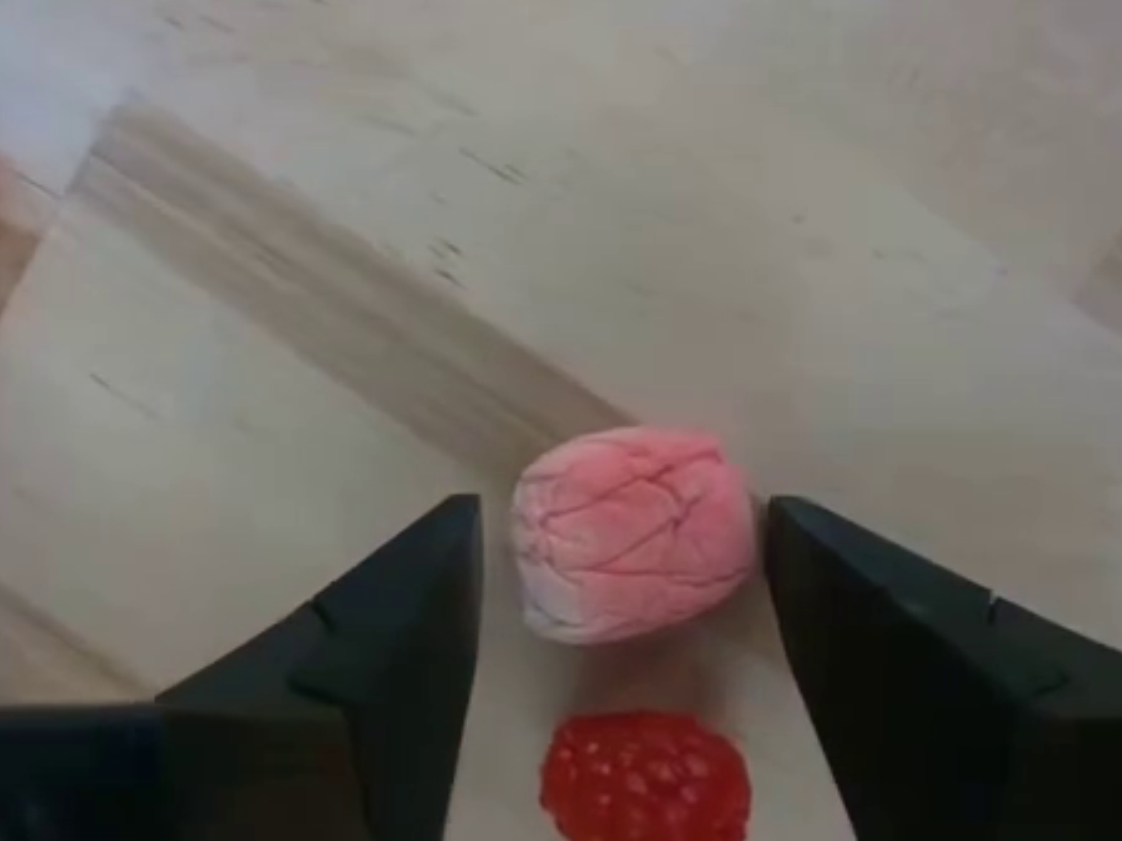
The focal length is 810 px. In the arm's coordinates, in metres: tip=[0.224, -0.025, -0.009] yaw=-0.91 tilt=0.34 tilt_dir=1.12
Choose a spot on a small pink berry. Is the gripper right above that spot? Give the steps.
Small pink berry: pixel (629, 532)
Where the gripper would land: (650, 535)
Gap right in the picture ≈ -0.002 m
Gap up in the picture ≈ 0.002 m
Picture right, in the arm's axes = (cos(yaw), sin(yaw)) = (cos(-0.91), sin(-0.91)) = (0.614, -0.790)
Picture up, in the arm's axes = (-sin(yaw), cos(yaw)) = (0.790, 0.614)
Move = gap right · picture right + gap up · picture up = -0.002 · (0.614, -0.790) + 0.002 · (0.790, 0.614) = (0.000, 0.003) m
New position = tip + move = (0.224, -0.025) + (0.000, 0.003) = (0.224, -0.022) m
Distance to move = √(0.000² + 0.003²) = 0.003 m
Lined up (within 0.02 m)? 0.003 < 0.02, so yes
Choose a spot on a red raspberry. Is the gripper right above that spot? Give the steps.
Red raspberry: pixel (642, 777)
Where the gripper would land: (650, 535)
Gap right in the picture ≈ -0.001 m
Gap up in the picture ≈ -0.030 m
Picture right, in the arm's axes = (cos(yaw), sin(yaw)) = (cos(-0.91), sin(-0.91)) = (0.614, -0.790)
Picture up, in the arm's axes = (-sin(yaw), cos(yaw)) = (0.790, 0.614)
Move = gap right · picture right + gap up · picture up = -0.001 · (0.614, -0.790) + (-0.030) · (0.790, 0.614) = (-0.024, -0.018) m
New position = tip + move = (0.224, -0.025) + (-0.024, -0.018) = (0.200, -0.043) m
Distance to move = √((-0.024)² + (-0.018)²) = 0.030 m
Lined up (within 0.02 m)? 0.030 ≥ 0.02, so no
